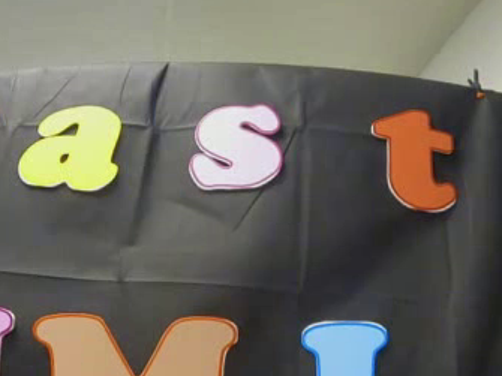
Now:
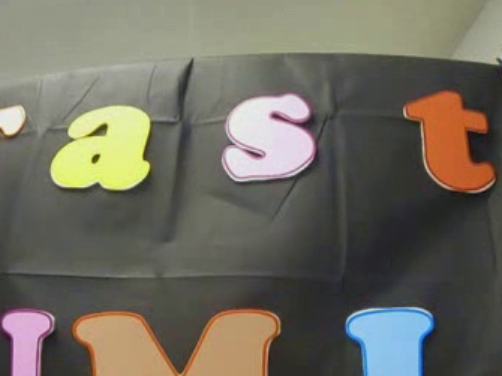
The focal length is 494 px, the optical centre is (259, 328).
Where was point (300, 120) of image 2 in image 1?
[269, 132]
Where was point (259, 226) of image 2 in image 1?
[222, 235]
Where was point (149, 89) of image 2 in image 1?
[122, 91]
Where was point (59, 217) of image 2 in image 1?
[24, 215]
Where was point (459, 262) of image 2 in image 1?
[416, 279]
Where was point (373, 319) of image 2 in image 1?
[329, 332]
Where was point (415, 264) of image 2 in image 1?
[373, 279]
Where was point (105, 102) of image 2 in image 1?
[78, 102]
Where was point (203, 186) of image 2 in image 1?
[168, 192]
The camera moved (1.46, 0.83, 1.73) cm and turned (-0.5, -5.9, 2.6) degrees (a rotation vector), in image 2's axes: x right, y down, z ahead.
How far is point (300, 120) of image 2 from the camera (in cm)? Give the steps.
Same point in image 1: (269, 132)
Lens distortion: too large to triangulate
Estimated depth ~ 93.1 cm
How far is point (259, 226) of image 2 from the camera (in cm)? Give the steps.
Same point in image 1: (222, 235)
Lens distortion: too large to triangulate
Estimated depth ~ 85.8 cm
